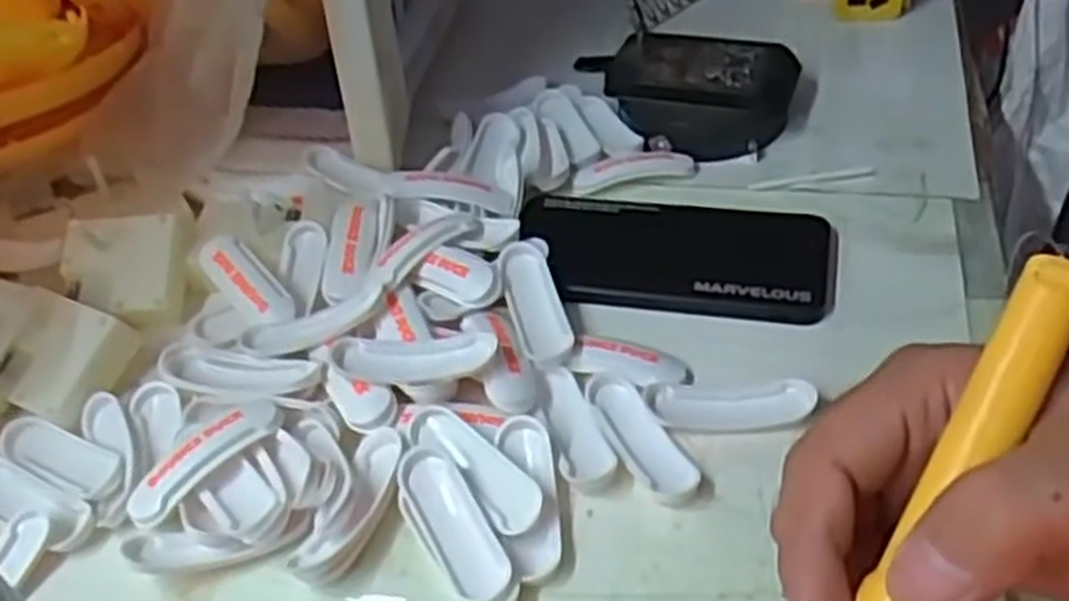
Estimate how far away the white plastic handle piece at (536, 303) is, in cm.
46.2
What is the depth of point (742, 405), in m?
0.41
